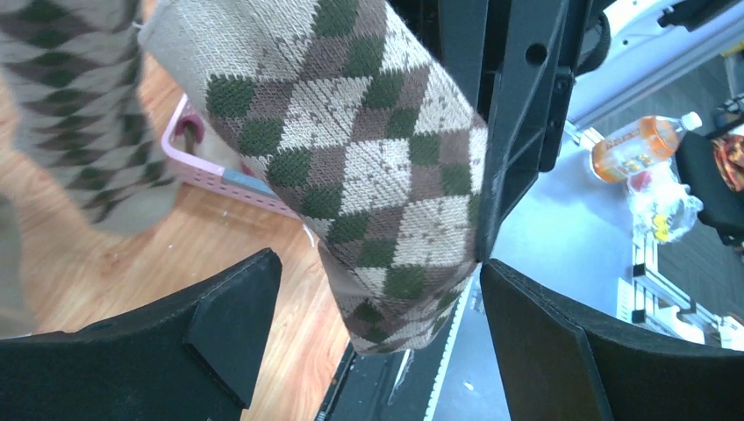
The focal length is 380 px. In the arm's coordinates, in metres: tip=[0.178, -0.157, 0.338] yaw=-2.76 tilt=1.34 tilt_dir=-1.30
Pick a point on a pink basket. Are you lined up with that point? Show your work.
Pink basket: pixel (233, 184)
Where the gripper would land if lowered straight down: (376, 261)
Offset right in the picture ≈ -0.056 m
Offset up in the picture ≈ 0.148 m
Picture right, in the arm's axes = (cos(yaw), sin(yaw)) = (cos(-2.76), sin(-2.76)) = (-0.928, -0.372)
Picture up, in the arm's axes = (-sin(yaw), cos(yaw)) = (0.372, -0.928)
Move = offset right × picture right + offset up × picture up = -0.056 × (-0.928, -0.372) + 0.148 × (0.372, -0.928) = (0.107, -0.117) m
Goal = tip + move = (0.178, -0.157) + (0.107, -0.117) = (0.285, -0.274) m
Length of the move = √(0.107² + (-0.117)²) = 0.159 m
Lined up (within 0.02 m)? 0.159 ≥ 0.02, so no
